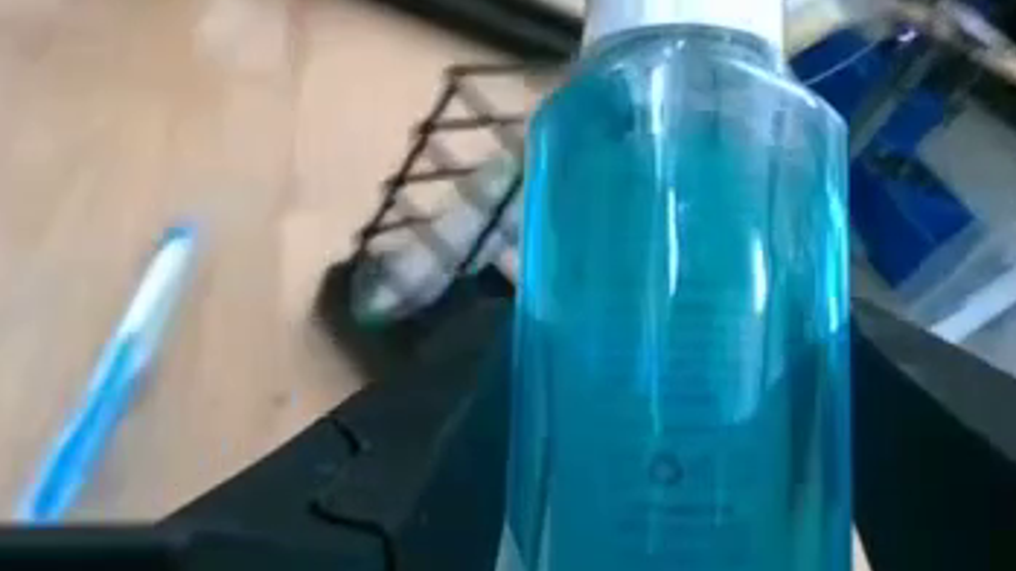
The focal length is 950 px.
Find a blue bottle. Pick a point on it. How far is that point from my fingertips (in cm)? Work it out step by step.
Where the fingertips would meet: pixel (667, 338), depth ~ 10.9 cm
Blue bottle: pixel (676, 470), depth ~ 8.4 cm
Forward = object depth - fingertip depth = 8.4 - 10.9 = -2.5 cm
Right of the fingertips ~ -0.2 cm
Down from the fingertips ~ 0.8 cm
Straight-line distance = sqrt(forward**2 + right**2 + down**2) = sqrt((-2.5)**2 + (-0.2)**2 + 0.8**2) = 2.6 cm
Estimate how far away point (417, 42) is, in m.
0.536
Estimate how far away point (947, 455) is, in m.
0.076
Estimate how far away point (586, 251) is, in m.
0.091
